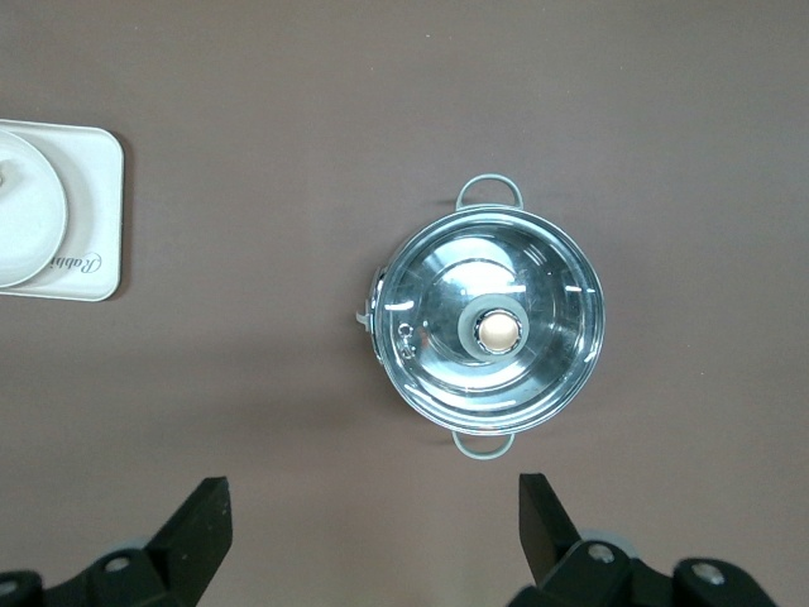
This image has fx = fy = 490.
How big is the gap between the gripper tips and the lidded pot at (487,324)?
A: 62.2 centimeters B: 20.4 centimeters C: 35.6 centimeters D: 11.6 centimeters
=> C: 35.6 centimeters
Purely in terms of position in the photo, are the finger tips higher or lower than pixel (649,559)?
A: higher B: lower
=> A: higher
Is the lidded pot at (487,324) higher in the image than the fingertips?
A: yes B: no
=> A: yes
